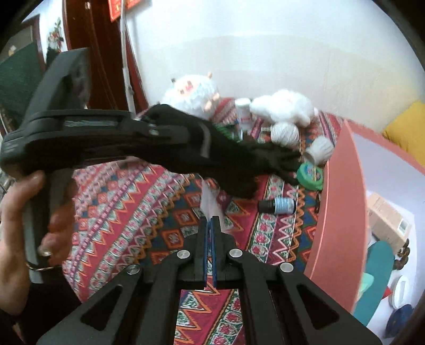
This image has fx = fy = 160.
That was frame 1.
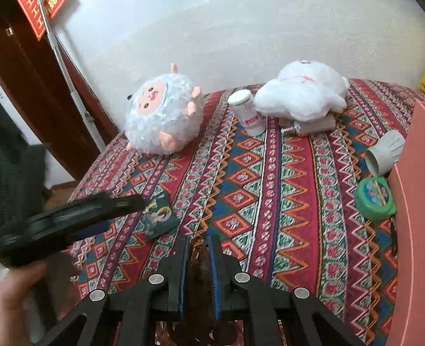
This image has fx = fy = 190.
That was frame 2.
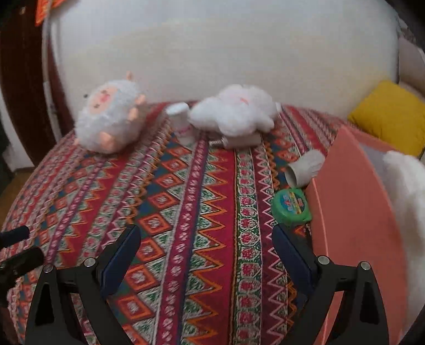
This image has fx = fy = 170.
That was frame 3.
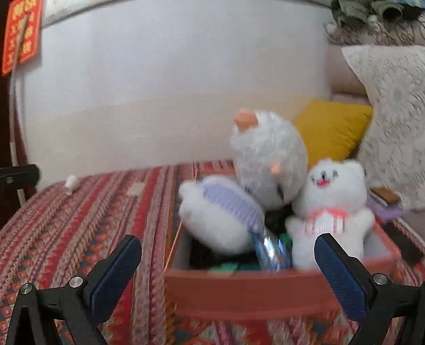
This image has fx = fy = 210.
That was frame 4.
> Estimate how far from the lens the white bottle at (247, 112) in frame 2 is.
12.5 in
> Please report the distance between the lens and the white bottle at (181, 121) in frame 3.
12.1 in
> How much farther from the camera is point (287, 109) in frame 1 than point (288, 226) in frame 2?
5.3 in
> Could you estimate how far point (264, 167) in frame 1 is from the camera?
10.8 in
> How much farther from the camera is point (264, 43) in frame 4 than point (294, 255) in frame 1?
27.4 in
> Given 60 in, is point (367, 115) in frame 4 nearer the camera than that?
Yep
